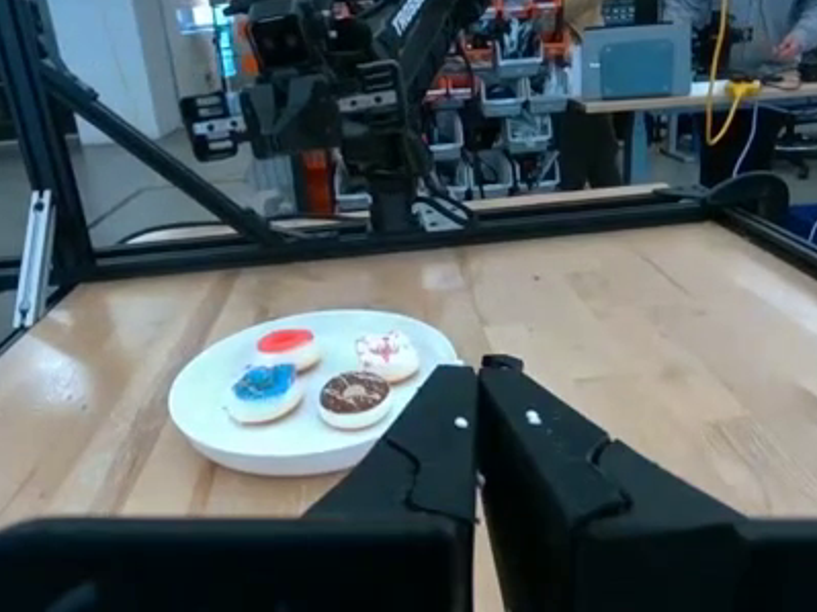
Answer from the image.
Q: To push the blue donut toward the gripper, which side of it should your hand go on, left or right, as seen from the camera?
Options: left | right
A: left
Q: The blue donut would fall on which page of a book spread, left or right, if the image is printed as-is?
Options: right | left
A: left
